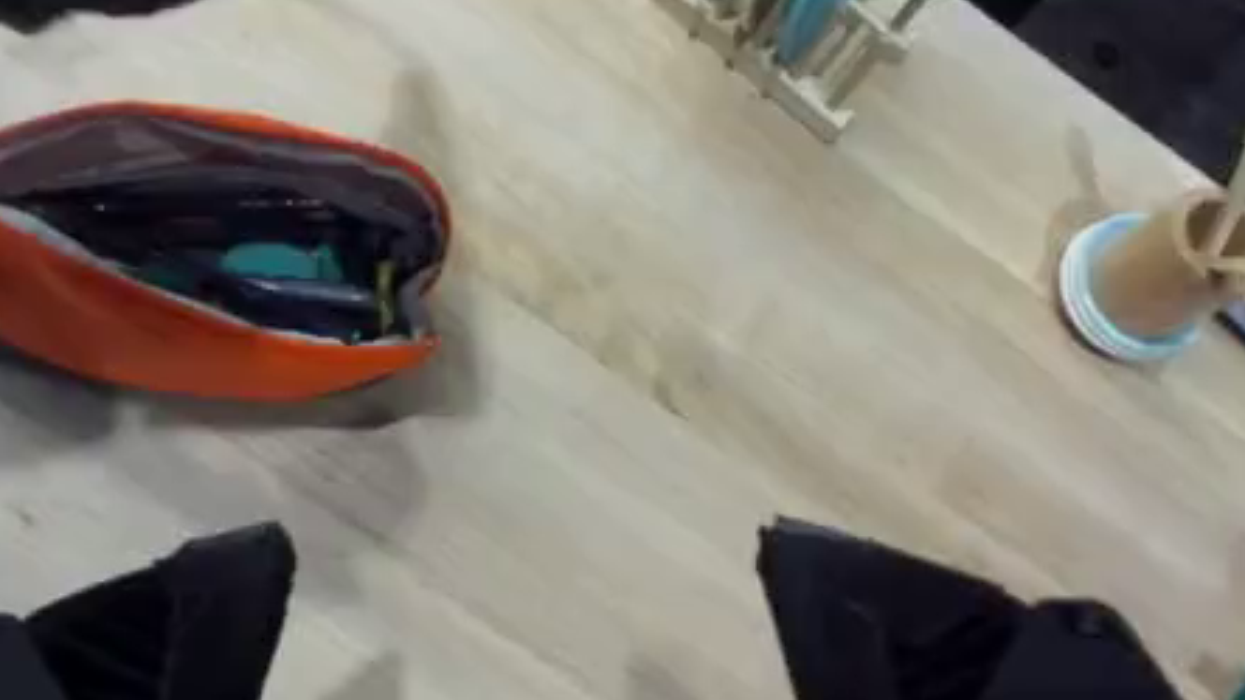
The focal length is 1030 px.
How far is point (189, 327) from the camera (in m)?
0.384
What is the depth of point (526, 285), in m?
0.507
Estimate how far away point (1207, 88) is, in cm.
174.2
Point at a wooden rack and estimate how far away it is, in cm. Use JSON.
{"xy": [791, 43], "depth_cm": 50.9}
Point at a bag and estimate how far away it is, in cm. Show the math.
Location: (161, 254)
Opposite edges: (138, 388), (172, 104)
Size in the image = sqrt((172 - 138)**2 + (388 - 104)**2) = 286 px
True size ~ 11.3 cm
Distance from the camera = focal length * true size / size in the image = 1030 * 11.3 / 286 = 40.7 cm
